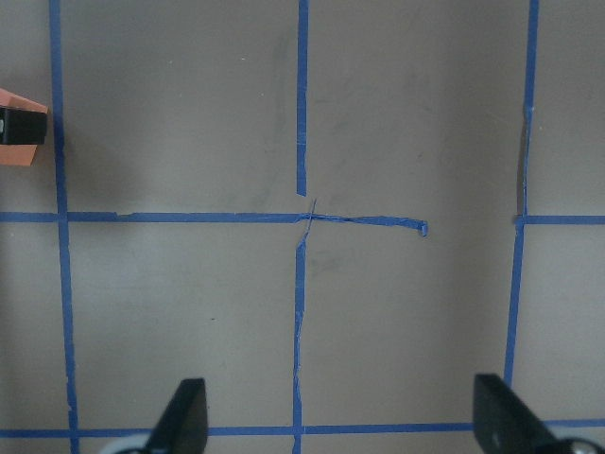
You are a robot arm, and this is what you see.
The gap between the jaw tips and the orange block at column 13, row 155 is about 15.6 in.
